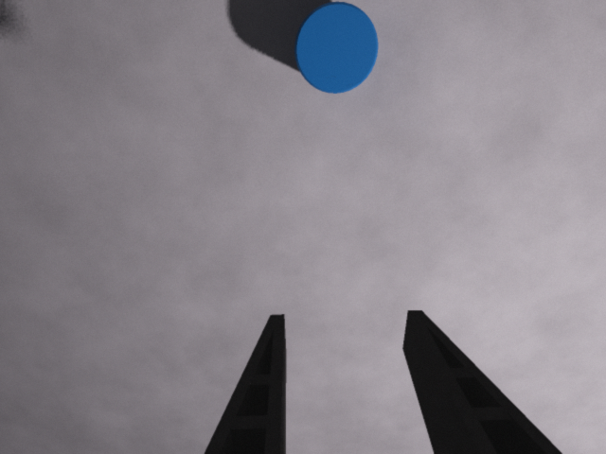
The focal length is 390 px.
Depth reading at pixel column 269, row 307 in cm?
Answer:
27.5
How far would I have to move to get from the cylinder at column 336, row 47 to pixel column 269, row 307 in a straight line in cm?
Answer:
17.8
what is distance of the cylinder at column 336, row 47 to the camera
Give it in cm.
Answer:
16.3
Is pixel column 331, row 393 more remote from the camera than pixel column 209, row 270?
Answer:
yes
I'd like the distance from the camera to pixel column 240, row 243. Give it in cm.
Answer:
25.1
